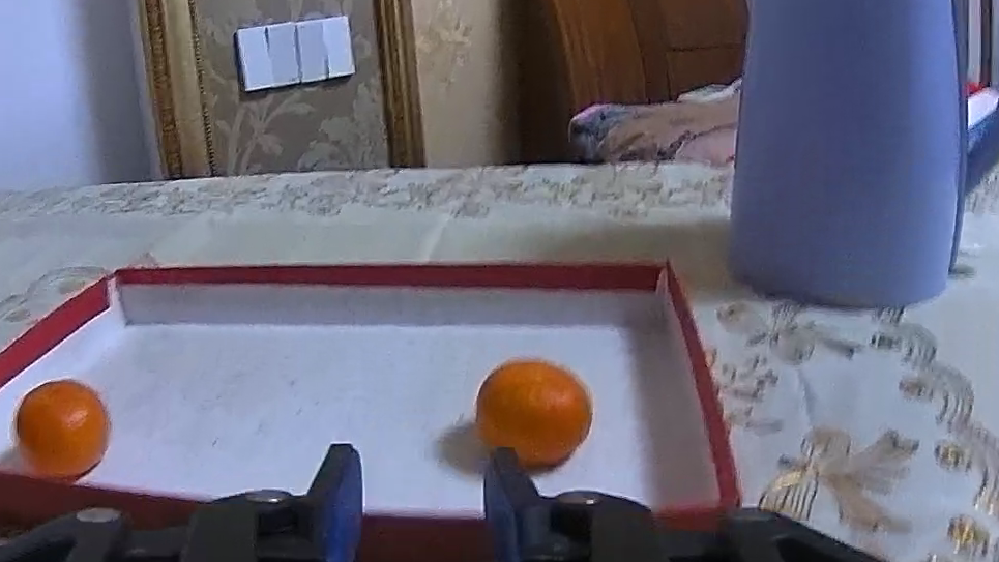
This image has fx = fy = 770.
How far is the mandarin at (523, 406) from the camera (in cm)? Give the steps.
Actual size ≈ 4.4 cm
Edges: (482, 386), (584, 437)
Size in pixels = √((584 - 482)² + (437 - 386)²) = 114 px
Depth = focal length · actual size / size in pixels = 770 · 4.4 / 114 = 29.7 cm
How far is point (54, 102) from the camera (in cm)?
100.1
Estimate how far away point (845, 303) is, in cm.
38.9
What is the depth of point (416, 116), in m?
1.21
